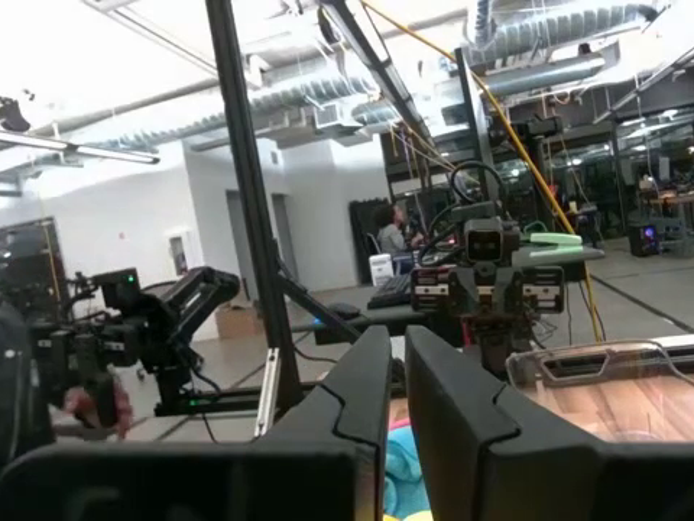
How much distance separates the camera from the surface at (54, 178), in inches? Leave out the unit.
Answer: 197.0
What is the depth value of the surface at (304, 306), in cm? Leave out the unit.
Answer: 82.1
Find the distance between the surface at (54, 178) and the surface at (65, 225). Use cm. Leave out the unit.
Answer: 50.2
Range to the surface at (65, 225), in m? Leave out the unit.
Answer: 5.013
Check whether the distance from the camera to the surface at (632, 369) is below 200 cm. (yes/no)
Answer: Yes
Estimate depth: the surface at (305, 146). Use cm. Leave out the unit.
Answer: 530.4
